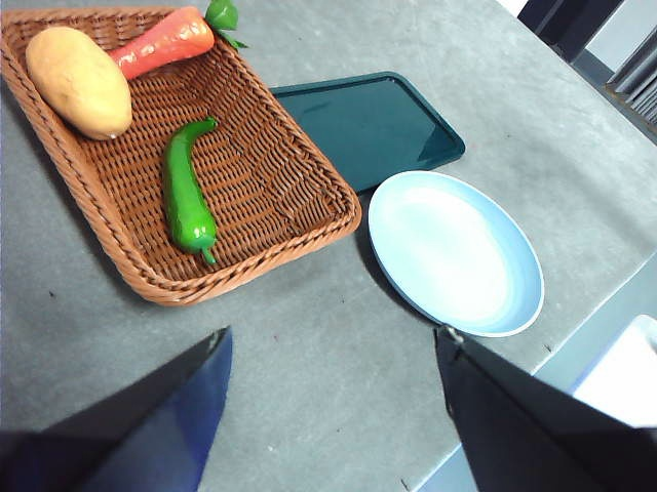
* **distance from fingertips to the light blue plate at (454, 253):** 393 millimetres.
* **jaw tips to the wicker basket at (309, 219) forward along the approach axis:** 288 millimetres.
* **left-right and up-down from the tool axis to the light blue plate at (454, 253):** Right by 124 millimetres and down by 109 millimetres.
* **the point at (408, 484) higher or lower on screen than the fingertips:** Lower.
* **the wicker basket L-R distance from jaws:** Left by 25 millimetres.
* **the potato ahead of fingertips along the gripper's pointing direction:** 261 millimetres.
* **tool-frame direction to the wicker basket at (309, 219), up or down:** Down.
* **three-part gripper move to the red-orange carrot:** Left by 156 millimetres, up by 95 millimetres and forward by 350 millimetres.
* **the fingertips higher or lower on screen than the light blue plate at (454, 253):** Lower.
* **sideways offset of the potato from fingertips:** Left by 191 millimetres.
